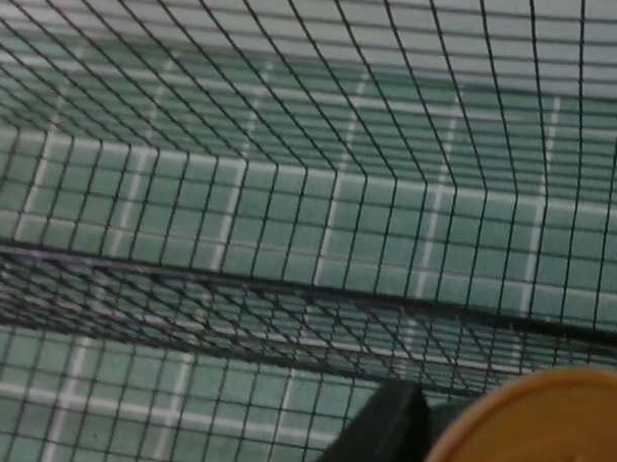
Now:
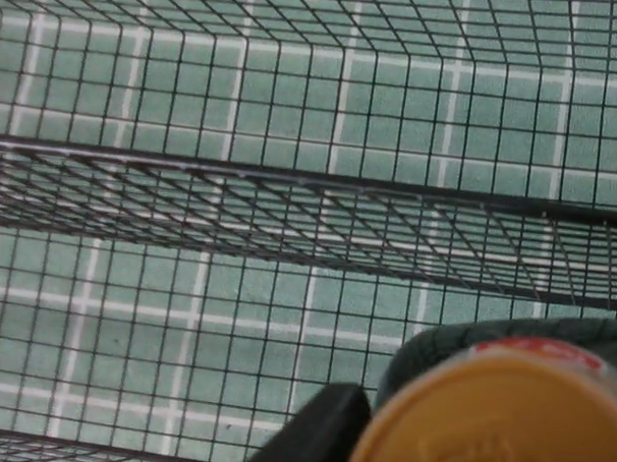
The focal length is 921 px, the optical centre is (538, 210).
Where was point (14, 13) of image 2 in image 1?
[30, 131]
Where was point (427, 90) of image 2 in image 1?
[411, 209]
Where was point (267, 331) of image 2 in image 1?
[243, 430]
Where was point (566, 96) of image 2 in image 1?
[539, 218]
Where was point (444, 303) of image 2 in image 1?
hidden
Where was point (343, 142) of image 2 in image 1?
[329, 255]
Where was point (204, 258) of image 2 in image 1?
[188, 359]
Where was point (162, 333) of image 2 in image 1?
[142, 429]
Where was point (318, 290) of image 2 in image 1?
[295, 392]
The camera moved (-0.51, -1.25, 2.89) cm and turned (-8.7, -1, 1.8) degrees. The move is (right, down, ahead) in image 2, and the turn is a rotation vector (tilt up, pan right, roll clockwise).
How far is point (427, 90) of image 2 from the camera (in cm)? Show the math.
Match in image 1: (411, 209)
Lens distortion: small
Without the rotation = (411, 209) rotated by (8.7, 1, -1.8) degrees = (424, 72)
Parallax in y = 72 − 90 = -18 px
Pixels from centre = 72 − 210 = -138 px
Depth = (focal length × move down − pixels from centre × move ahead) ÷ parallax = (921 × (-1.25) − (-138) × 2.89) ÷ (-18) = (-1151.25 − (-398.82)) ÷ (-18) = -752.43 ÷ (-18) = 41.8 cm
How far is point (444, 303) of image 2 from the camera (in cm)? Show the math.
Match in image 1: hidden, so can't triangulate
Depth ≈ 39.9 cm
